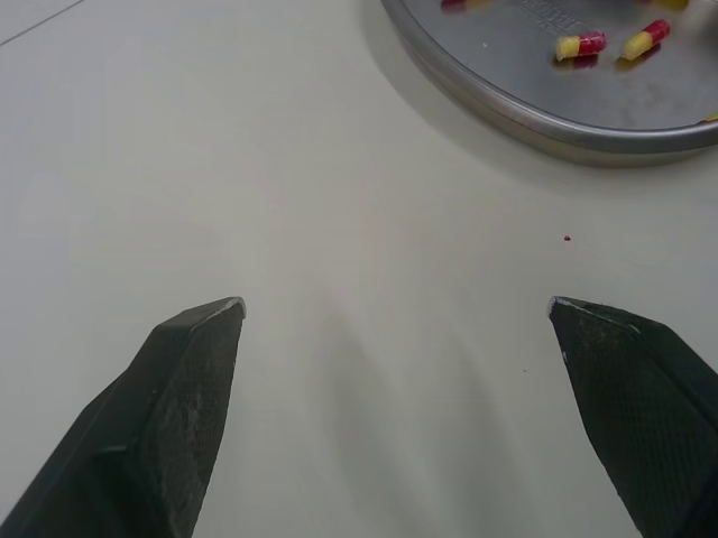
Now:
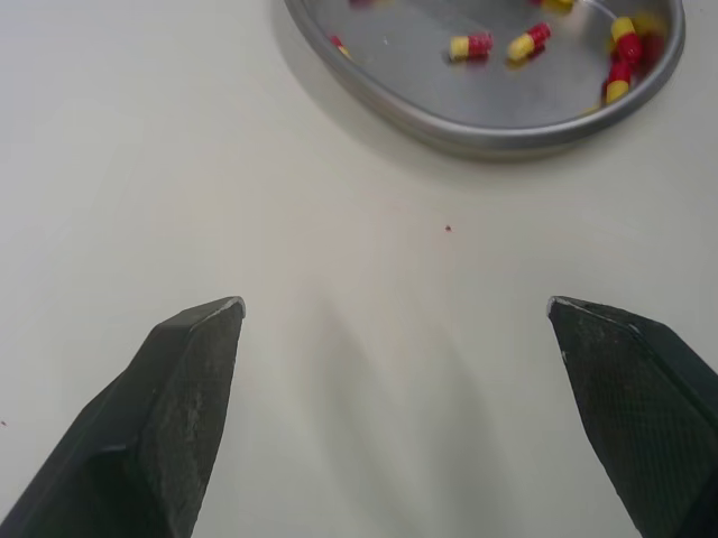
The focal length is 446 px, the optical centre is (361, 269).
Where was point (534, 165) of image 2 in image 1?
[650, 171]
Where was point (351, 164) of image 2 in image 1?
[453, 168]
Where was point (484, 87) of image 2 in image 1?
[593, 90]
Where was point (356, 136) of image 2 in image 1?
[456, 139]
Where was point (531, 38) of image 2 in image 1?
[649, 36]
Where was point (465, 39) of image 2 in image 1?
[575, 38]
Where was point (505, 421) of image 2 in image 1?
hidden
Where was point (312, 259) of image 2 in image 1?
[416, 266]
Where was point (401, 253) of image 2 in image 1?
[510, 262]
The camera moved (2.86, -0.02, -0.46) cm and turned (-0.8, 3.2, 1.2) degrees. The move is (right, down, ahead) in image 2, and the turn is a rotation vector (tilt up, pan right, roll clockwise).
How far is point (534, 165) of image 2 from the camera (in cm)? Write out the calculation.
In image 1: (650, 171)
Lens distortion: small
With the camera's turn undone = (650, 171) rotated by (0.8, -3.2, -1.2) degrees = (615, 162)
Shift in x = 615 - 534 = 81 px
Pixels from centre = 615 - 361 = 254 px
Depth = (focal length * move right - pixels from centre * move ahead) / shift = (446 * 2.86 - 254 * (-0.46)) / 81 = (1275.56 - (-116.84)) / 81 = 1392.4 / 81 = 17.2 cm
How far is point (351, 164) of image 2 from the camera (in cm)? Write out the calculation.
In image 1: (453, 168)
Lens distortion: small
With the camera's turn undone = (453, 168) rotated by (0.8, -3.2, -1.2) degrees = (425, 161)
Shift in x = 425 - 351 = 74 px
Pixels from centre = 425 - 361 = 64 px
Depth = (focal length * move right - pixels from centre * move ahead) / shift = (446 * 2.86 - 64 * (-0.46)) / 74 = (1275.56 - (-29.44)) / 74 = 1305 / 74 = 17.6 cm
